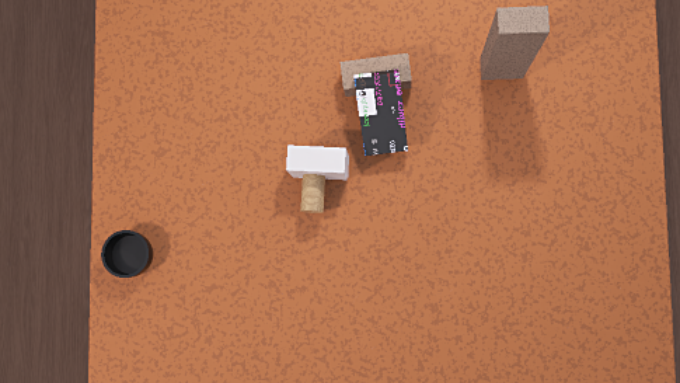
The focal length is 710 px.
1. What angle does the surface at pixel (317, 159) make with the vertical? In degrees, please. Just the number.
90
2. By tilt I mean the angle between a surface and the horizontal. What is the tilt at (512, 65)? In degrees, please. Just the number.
90
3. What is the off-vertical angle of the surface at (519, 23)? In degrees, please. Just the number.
90
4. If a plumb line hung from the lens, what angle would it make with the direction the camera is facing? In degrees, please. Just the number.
9
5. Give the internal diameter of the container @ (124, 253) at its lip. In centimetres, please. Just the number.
4.7
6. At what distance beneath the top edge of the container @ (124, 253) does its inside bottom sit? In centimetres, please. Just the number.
1.8
